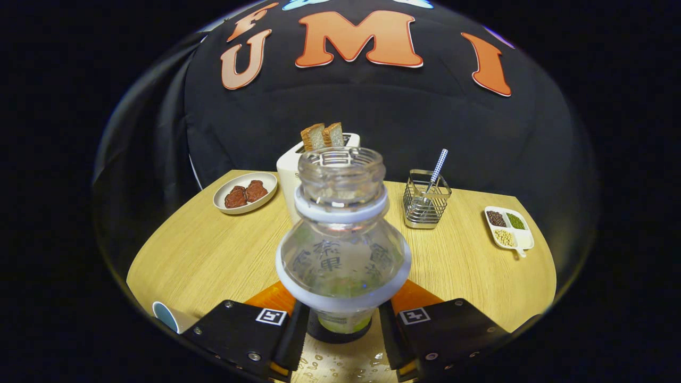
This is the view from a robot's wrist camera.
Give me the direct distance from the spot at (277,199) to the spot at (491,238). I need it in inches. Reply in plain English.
The actual distance between the spot at (277,199) and the spot at (491,238) is close to 20.1 inches.

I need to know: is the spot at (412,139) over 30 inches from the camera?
No.

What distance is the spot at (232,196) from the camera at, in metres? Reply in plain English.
The distance from the camera to the spot at (232,196) is 0.391 metres.

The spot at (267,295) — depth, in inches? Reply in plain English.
The depth of the spot at (267,295) is 3.5 inches.

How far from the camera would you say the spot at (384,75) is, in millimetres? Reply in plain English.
The spot at (384,75) is at a depth of 306 millimetres.

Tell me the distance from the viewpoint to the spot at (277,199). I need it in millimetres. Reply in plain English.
In this image, the depth of the spot at (277,199) is roughly 410 millimetres.

